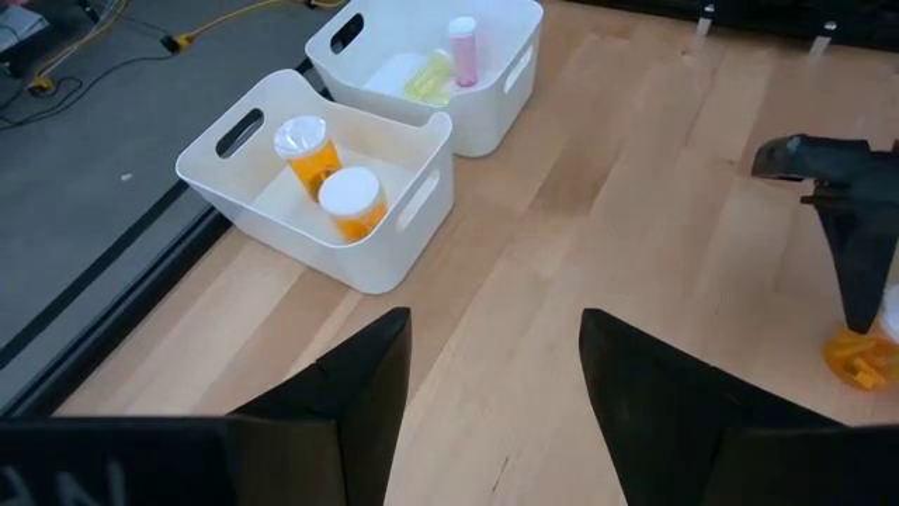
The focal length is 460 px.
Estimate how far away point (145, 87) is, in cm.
227.2
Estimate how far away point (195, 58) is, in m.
2.361
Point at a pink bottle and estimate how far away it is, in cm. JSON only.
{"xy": [464, 26], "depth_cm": 43.7}
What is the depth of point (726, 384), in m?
0.068
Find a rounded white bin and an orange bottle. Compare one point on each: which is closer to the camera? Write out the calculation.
Rounded white bin: pixel (245, 180), depth: about 41.2 cm
Orange bottle: pixel (860, 356), depth: about 26.9 cm
Depths: 26.9 < 41.2
Closer: orange bottle
